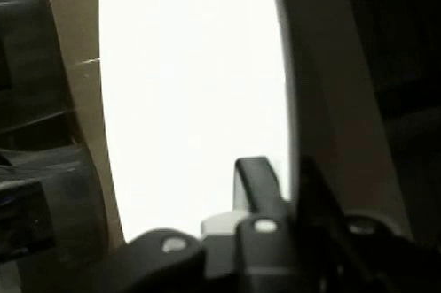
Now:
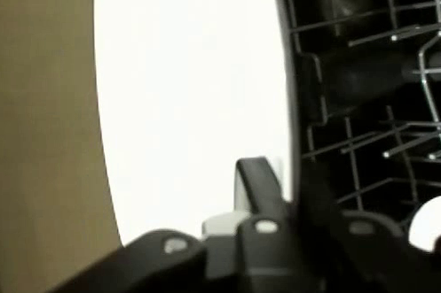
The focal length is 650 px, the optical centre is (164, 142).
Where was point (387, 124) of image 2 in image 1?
out of view
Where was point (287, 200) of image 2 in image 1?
on the gripper
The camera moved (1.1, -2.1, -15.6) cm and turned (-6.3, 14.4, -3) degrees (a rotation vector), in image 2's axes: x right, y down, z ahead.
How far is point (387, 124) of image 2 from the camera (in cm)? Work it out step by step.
Match in image 1: out of view, so can't triangulate
Estimated depth ~ 61.5 cm
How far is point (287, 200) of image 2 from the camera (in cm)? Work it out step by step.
Match in image 1: it moves with the camera, so can't triangulate
Estimated depth ~ 15.1 cm
